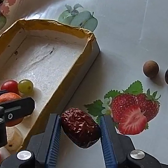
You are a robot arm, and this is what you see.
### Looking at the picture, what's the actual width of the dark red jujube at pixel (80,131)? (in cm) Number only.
2.0

